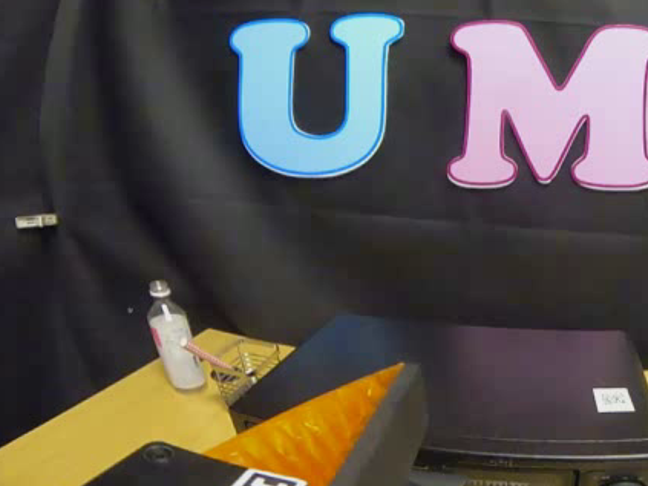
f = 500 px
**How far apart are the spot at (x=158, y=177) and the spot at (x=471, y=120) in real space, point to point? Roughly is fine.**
25 inches

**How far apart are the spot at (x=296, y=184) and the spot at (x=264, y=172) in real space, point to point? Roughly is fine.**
3 inches

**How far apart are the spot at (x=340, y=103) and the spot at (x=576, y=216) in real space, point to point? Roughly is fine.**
18 inches

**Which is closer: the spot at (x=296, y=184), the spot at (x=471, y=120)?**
the spot at (x=471, y=120)

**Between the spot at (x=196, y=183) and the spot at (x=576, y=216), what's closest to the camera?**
the spot at (x=576, y=216)

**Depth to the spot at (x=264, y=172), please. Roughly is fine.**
36 inches

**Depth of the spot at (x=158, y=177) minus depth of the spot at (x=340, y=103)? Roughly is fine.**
6 inches

